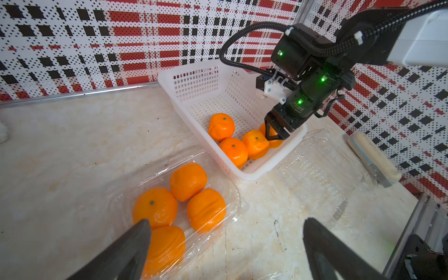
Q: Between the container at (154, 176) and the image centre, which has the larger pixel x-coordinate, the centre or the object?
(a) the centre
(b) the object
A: a
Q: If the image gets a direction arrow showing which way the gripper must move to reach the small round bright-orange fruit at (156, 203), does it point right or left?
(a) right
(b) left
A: b
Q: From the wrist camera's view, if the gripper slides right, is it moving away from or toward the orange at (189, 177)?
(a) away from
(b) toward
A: a
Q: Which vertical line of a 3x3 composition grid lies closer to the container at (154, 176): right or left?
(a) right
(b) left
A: b
